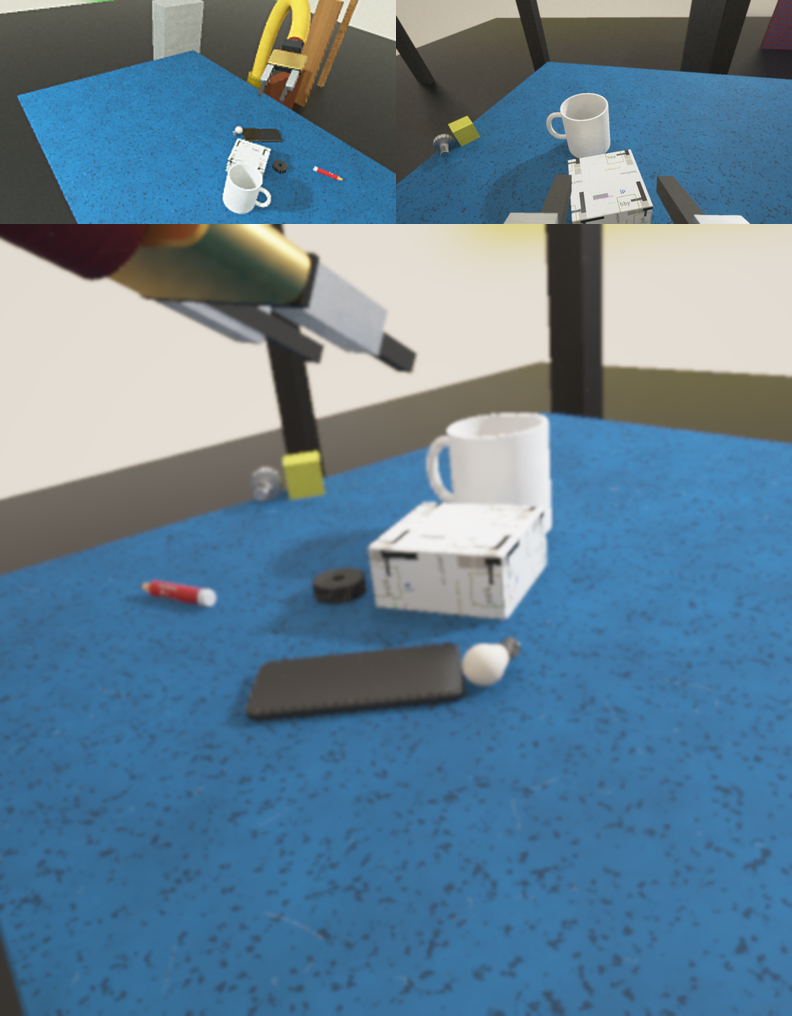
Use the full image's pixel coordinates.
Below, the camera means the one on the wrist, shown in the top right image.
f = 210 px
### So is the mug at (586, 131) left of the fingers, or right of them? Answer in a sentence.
Measured against the claw, the mug at (586, 131) lies left.

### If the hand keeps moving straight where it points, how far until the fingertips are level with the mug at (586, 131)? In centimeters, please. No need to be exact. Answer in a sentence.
Ignoring sideways offset, the mug at (586, 131) is ahead of the fingertips along the gripper's axis by 23 cm.

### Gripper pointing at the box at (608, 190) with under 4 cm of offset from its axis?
Nope.

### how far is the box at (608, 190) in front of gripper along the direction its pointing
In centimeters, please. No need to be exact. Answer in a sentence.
The approach depth from the fingertips to the box at (608, 190) is about 15 cm.

